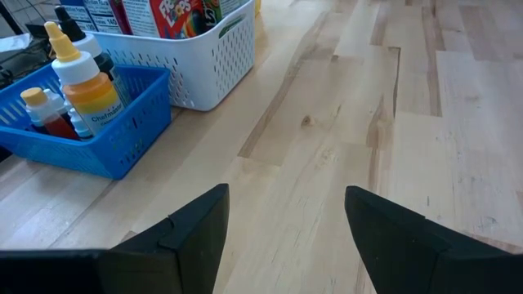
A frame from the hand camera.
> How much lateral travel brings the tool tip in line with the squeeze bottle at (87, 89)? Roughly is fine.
15 cm left or so.
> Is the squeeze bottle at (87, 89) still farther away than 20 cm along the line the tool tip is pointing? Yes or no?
No
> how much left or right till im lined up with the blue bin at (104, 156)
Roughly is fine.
14 cm left, more or less.
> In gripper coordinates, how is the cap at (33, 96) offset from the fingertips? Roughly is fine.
Roughly 21 cm left, 2 cm up and 13 cm forward.
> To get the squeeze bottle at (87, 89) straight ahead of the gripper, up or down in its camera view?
The gripper should go up.
